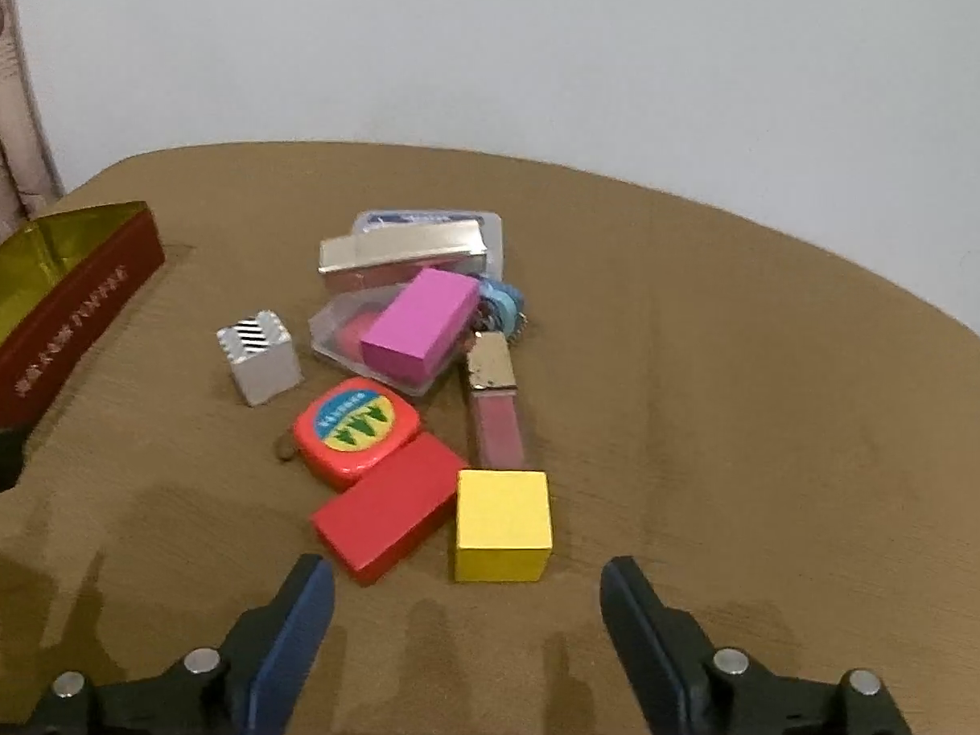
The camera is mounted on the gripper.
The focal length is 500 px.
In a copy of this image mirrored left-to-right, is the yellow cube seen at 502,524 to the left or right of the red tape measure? Left
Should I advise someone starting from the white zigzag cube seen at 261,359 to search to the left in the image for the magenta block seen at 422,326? No
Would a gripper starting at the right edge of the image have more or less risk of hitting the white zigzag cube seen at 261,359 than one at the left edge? Less
